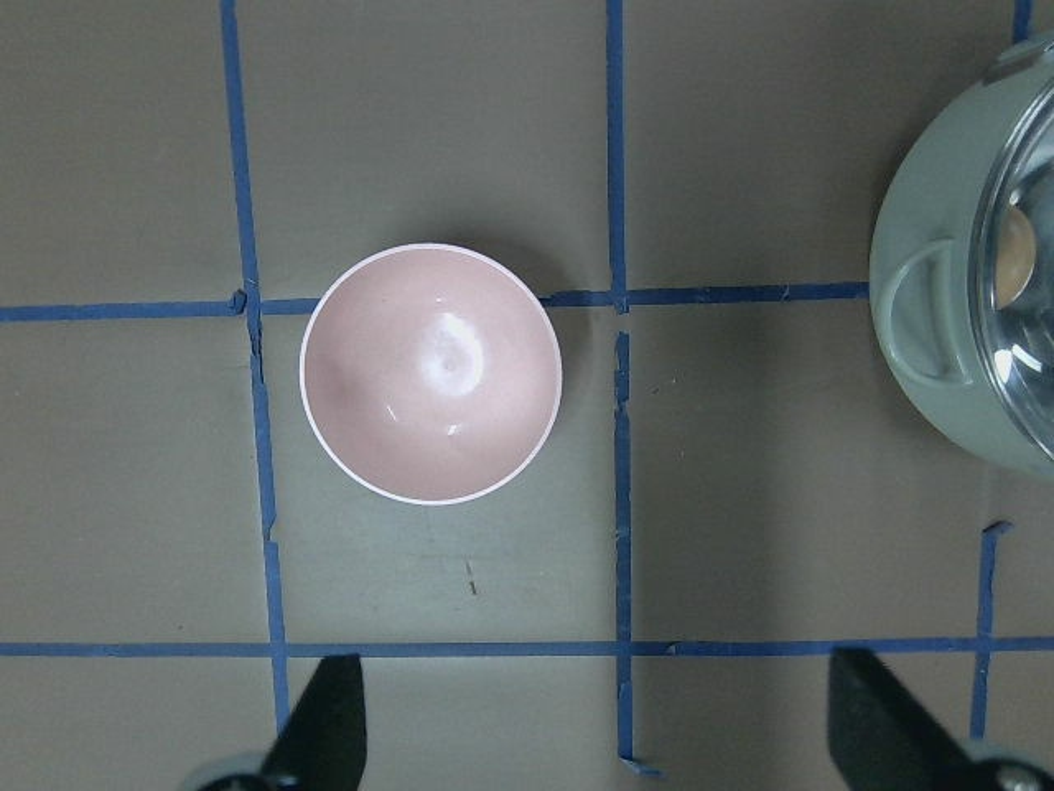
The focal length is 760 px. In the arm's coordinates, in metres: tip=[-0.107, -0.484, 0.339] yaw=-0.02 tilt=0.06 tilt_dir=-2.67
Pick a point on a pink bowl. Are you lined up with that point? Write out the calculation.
Pink bowl: at (430, 353)
Going straight down, the gripper lands at: (576, 416)
Offset right in the picture ≈ -0.093 m
Offset up in the picture ≈ 0.043 m
Picture right, in the arm's axes = (cos(yaw), sin(yaw)) = (cos(-0.02), sin(-0.02)) = (1.000, -0.020)
Picture up, in the arm's axes = (-sin(yaw), cos(yaw)) = (0.020, 1.000)
Move = offset right × picture right + offset up × picture up = -0.093 × (1.000, -0.020) + 0.043 × (0.020, 1.000) = (-0.092, 0.045) m
Target = tip + move = (-0.107, -0.484) + (-0.092, 0.045) = (-0.199, -0.439) m
Length of the move = √((-0.092)² + 0.045²) = 0.102 m
Lined up (within 0.02 m)? 0.102 ≥ 0.02, so no
